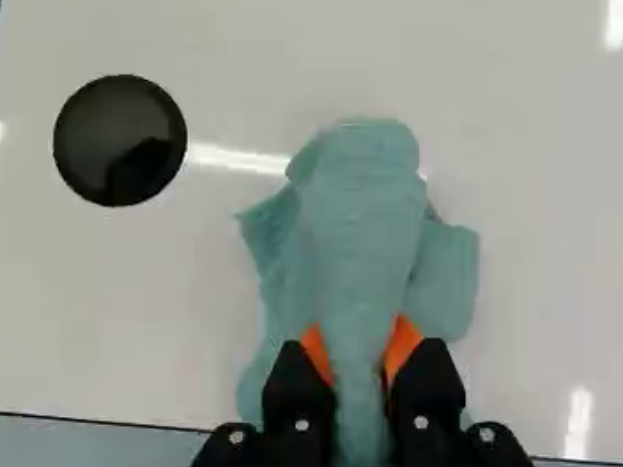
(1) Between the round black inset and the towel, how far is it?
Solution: 8.6 inches
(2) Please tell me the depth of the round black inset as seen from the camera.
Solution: 11.0 inches
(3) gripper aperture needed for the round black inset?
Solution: 3.5 inches
